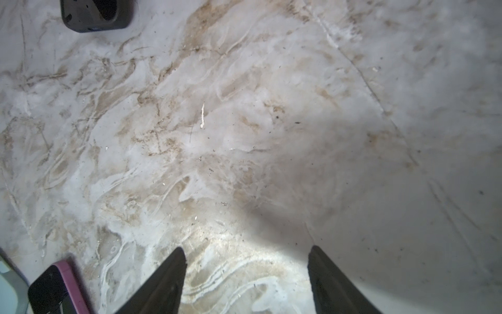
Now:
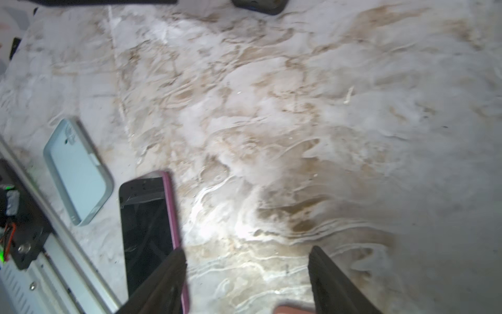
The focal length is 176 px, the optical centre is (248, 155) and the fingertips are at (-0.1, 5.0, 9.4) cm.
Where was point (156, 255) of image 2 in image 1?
out of view
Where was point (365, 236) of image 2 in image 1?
[256, 271]
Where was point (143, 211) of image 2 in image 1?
[58, 308]
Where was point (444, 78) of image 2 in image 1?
[283, 66]
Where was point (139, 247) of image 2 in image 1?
out of view
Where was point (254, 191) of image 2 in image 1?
[148, 253]
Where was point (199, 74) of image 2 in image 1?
[67, 140]
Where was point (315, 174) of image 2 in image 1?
[195, 216]
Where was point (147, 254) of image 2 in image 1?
out of view
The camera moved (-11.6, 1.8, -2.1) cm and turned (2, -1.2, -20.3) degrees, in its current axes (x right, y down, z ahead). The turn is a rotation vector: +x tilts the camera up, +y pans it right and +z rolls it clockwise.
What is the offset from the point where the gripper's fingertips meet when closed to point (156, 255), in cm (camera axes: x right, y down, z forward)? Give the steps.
Same point in image 1: out of view, so can't triangulate
Depth by eye ≈ 18.9 cm
Right of the camera ≈ -9.8 cm
Down from the camera ≈ 10.0 cm
From the fingertips = (right, down, depth) - fingertips = (-9.8, 10.0, 18.9) - (-0.1, 5.0, 9.4) = (-9.7, 5.0, 9.5) cm
Between the fingers? no
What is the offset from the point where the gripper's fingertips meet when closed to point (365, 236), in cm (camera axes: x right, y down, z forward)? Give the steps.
Same point in image 1: (256, 271)
Lens distortion: small
Corrected for the turn = (256, 271) rotated by (-2, 1.2, 20.3) degrees = (217, 276)
Parallax in x = 217 - 365 = -148 px
Pixels from centre = 217 - 248 = -31 px
Depth = (focal length * move right - pixels from centre * move ahead) / parallax = (176 * (-11.6) - (-31) * (-2.1)) / (-148) = (-2041.6 - 65.1) / (-148) = -2106.7 / (-148) = 14.2 cm
Right of the camera ≈ 9.5 cm
Down from the camera ≈ 6.1 cm
From the fingertips = (right, down, depth) - fingertips = (9.5, 6.1, 14.2) - (-0.1, 5.0, 9.4) = (9.6, 1.1, 4.8) cm
Between the fingers? no
